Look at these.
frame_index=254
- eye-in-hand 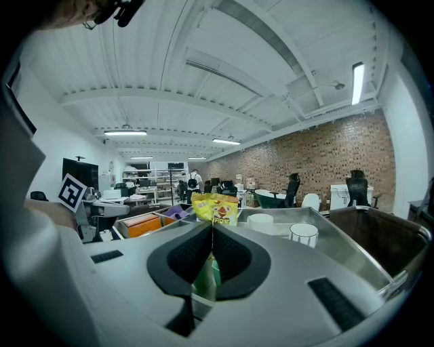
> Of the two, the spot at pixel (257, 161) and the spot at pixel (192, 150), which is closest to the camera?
spot at pixel (257, 161)
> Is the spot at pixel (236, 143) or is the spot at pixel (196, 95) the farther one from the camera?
spot at pixel (236, 143)
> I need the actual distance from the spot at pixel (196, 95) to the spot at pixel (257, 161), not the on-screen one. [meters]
3.08
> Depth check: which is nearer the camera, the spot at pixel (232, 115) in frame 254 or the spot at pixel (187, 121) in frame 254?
spot at pixel (232, 115) in frame 254
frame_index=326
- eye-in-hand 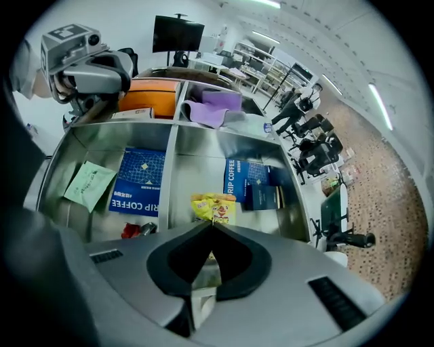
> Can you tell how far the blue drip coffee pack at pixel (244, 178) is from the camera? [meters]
0.21
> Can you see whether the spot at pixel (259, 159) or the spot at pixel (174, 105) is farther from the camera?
spot at pixel (259, 159)
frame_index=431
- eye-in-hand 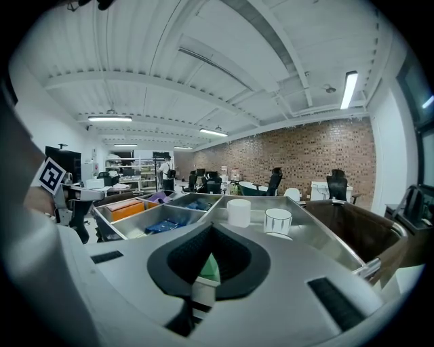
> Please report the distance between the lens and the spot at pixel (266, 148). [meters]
3.20
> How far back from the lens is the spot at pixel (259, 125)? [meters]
3.26
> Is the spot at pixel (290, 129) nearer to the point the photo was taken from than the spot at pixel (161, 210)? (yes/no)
No
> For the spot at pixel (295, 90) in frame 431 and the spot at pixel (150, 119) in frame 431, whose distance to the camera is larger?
spot at pixel (150, 119) in frame 431
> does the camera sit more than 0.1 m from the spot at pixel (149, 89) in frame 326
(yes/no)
Yes
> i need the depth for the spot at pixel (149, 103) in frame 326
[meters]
0.20
